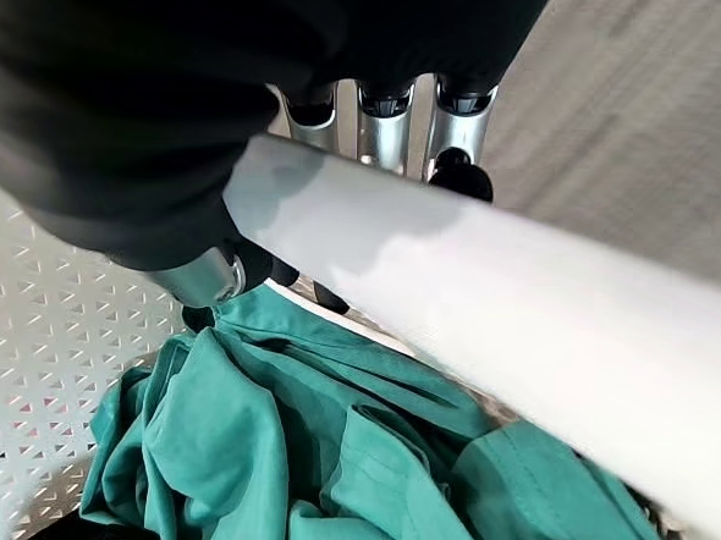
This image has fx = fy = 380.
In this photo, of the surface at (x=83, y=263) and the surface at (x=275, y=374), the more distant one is the surface at (x=83, y=263).
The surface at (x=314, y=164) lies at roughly 0.075 m from the camera.
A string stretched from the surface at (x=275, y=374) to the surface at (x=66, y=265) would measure 0.133 m.
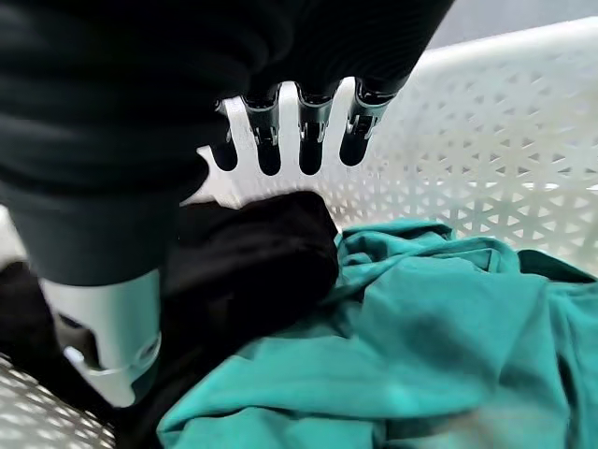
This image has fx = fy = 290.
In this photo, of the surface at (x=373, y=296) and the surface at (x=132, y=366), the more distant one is the surface at (x=373, y=296).
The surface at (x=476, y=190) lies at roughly 0.226 m from the camera.
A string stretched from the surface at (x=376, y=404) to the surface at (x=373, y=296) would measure 0.054 m.
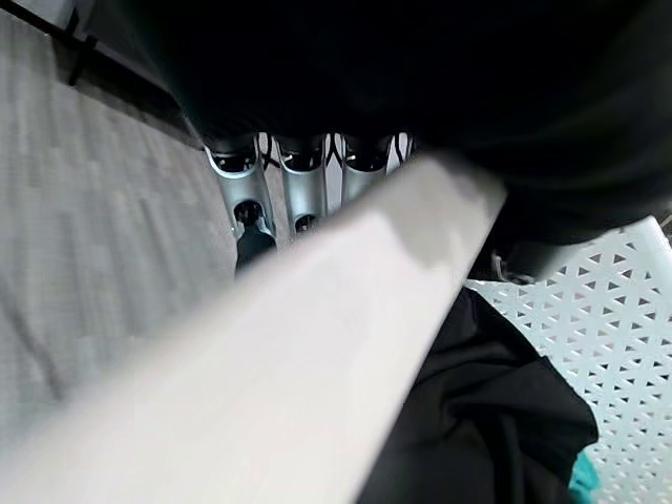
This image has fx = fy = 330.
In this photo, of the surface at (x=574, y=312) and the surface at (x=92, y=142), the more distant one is the surface at (x=92, y=142).
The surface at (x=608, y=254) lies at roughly 0.190 m from the camera.
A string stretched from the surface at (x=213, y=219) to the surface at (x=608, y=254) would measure 1.395 m.
